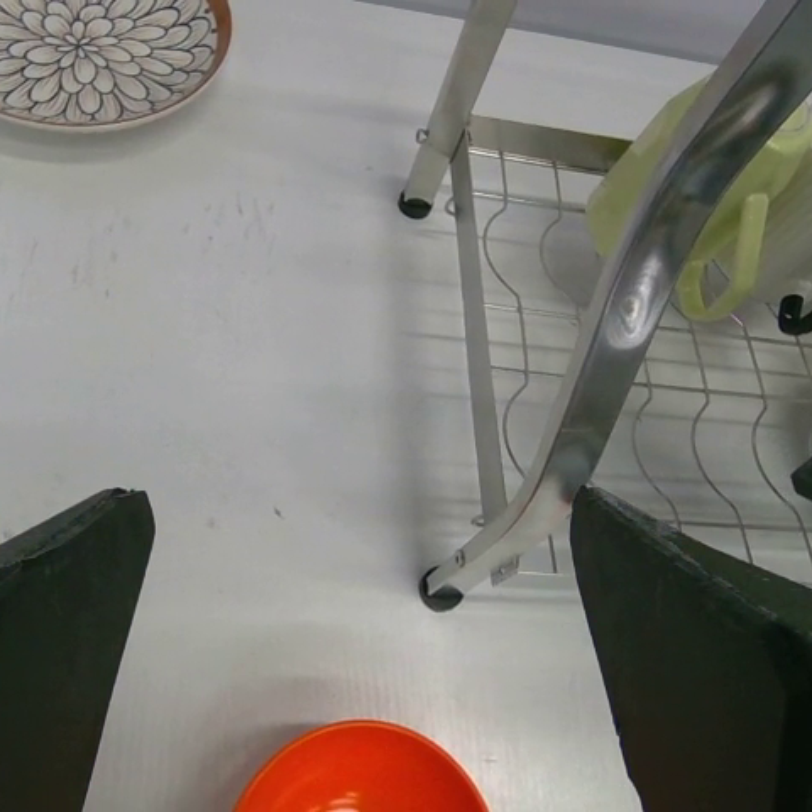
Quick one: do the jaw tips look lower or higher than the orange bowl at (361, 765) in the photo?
Higher.
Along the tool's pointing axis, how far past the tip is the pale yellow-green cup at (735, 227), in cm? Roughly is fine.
Around 25 cm.
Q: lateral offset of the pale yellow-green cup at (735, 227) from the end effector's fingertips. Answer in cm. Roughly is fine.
Right 20 cm.
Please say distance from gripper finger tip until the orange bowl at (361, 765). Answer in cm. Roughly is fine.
Around 21 cm.
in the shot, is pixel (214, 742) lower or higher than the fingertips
Lower.
